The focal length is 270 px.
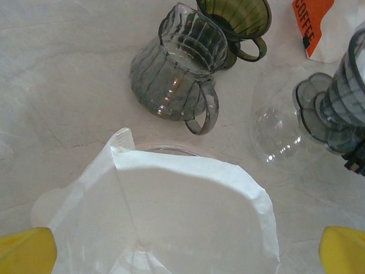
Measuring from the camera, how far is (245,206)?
0.473ft

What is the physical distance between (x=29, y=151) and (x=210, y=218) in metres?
0.212

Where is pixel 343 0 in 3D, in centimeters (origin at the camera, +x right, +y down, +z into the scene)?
(23.9, -20.3, 39.1)

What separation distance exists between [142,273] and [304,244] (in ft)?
0.851

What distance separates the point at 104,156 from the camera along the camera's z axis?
12.1cm

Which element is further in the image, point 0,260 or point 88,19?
point 88,19

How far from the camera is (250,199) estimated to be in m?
0.142

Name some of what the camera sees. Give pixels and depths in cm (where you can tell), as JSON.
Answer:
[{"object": "smoky grey ribbed glass dripper", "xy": [347, 96]}, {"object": "white paper coffee filter", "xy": [190, 207], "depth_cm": 15.4}]

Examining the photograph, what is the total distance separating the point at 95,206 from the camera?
12.4cm

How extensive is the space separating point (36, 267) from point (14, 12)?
338mm

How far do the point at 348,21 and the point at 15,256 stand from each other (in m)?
0.505

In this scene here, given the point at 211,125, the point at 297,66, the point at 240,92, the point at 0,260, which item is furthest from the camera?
the point at 297,66

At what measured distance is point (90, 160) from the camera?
0.289 m

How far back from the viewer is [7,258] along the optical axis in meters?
0.070

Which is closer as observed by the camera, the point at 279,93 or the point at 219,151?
the point at 219,151

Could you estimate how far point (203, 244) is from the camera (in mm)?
162

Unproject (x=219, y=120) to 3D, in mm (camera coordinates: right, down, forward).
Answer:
(50, -21, 361)

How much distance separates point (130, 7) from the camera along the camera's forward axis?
37.5 cm
